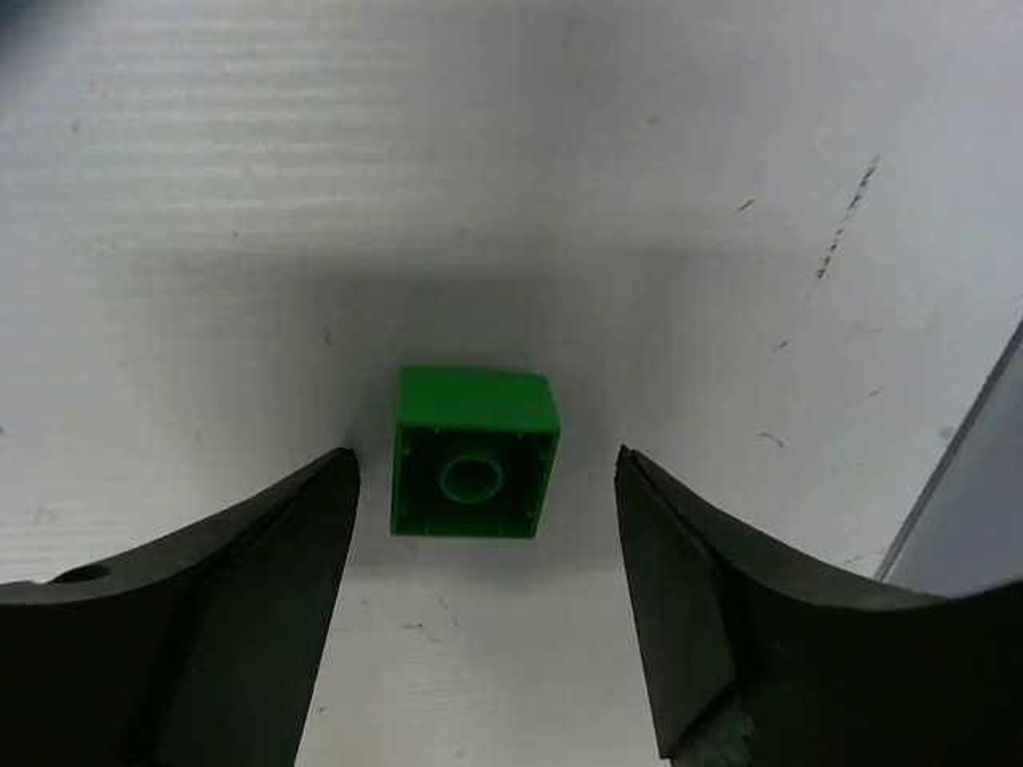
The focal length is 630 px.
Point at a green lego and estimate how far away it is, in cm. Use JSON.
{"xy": [477, 430], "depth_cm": 12.8}
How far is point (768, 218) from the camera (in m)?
0.125
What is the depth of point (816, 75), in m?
0.110
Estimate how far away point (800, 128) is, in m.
0.115
